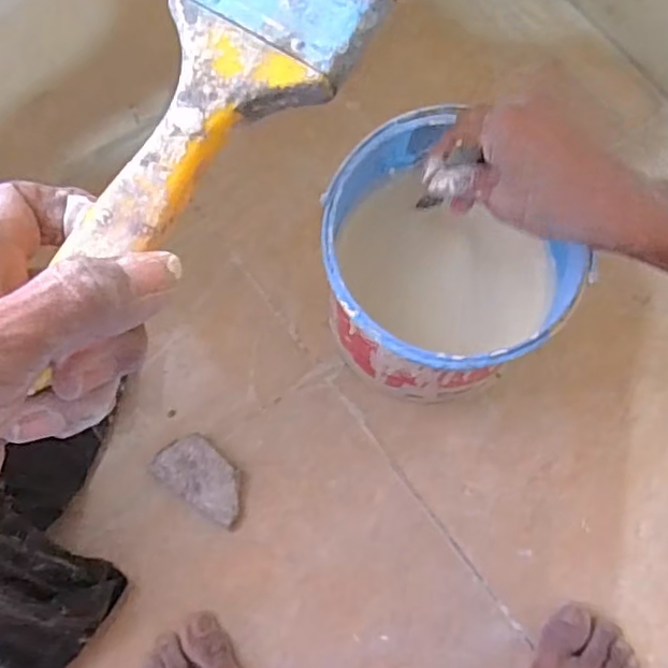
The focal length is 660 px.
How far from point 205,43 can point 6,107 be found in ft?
1.35

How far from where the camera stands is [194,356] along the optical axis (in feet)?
2.02

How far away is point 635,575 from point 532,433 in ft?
0.47

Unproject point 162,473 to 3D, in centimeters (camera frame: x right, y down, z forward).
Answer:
(-15.0, 12.1, 57.6)

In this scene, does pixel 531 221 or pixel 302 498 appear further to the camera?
pixel 302 498

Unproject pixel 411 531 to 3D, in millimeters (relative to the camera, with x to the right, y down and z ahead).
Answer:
(68, 171, 573)

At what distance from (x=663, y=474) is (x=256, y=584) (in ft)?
1.22

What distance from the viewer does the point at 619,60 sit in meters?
0.68

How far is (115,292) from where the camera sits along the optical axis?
6.80 inches

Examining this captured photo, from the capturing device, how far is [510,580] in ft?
1.84

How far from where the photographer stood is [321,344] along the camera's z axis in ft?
2.04

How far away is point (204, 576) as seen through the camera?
573 millimetres

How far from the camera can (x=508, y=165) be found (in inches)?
14.34

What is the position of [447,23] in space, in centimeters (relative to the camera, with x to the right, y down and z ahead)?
(12.3, -33.9, 71.9)

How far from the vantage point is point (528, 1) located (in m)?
0.71

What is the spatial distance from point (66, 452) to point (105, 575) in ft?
0.36

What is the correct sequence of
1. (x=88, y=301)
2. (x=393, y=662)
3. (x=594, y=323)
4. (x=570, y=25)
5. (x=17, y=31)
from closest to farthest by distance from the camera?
(x=88, y=301)
(x=17, y=31)
(x=393, y=662)
(x=594, y=323)
(x=570, y=25)

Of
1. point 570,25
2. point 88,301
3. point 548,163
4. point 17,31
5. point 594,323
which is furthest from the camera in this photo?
point 570,25

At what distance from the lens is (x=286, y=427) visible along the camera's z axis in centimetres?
60.1

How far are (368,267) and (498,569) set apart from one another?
0.28m

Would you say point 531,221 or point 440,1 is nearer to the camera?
point 531,221

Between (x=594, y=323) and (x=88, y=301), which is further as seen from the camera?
(x=594, y=323)

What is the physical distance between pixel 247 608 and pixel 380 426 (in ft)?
0.64
